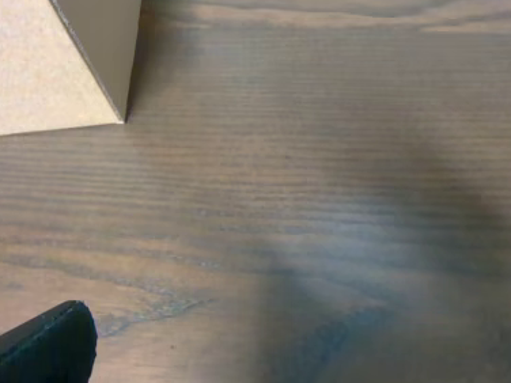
[request] What two moves in the plane perpendicular to the gripper's axis would put the TCP in line with the box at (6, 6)? Roughly is fine.
[reply] 12 cm left; 6 cm up
[request] What's the z-distance of the box from the camera? Roughly is fine.
[reply] 18 cm
